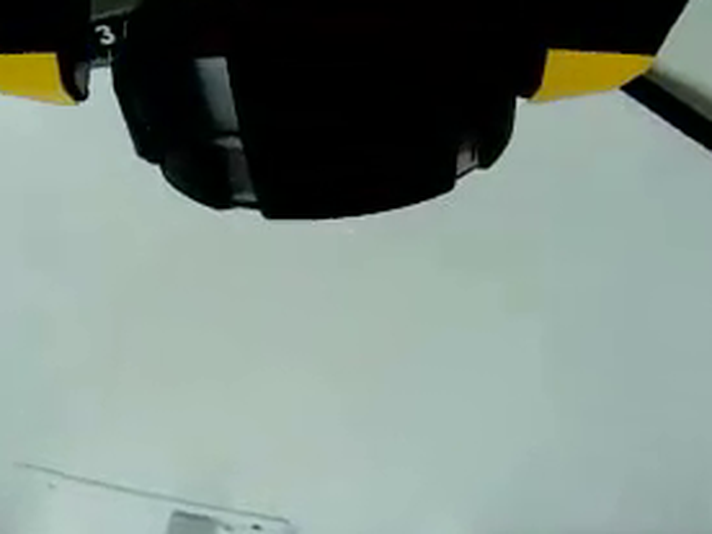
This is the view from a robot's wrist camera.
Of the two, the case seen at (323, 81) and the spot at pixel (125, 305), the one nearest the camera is the case seen at (323, 81).
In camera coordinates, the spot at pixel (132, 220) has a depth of 8.5 inches.
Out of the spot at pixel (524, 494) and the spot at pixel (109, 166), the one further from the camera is the spot at pixel (524, 494).
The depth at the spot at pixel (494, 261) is 8.1 inches.
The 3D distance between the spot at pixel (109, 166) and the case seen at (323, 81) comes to 6.0 inches.
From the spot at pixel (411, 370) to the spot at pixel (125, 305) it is 5.7 inches.
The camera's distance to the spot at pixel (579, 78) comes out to 3.8 inches.
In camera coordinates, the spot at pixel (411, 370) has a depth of 10.1 inches.
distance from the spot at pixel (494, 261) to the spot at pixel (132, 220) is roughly 5.8 inches
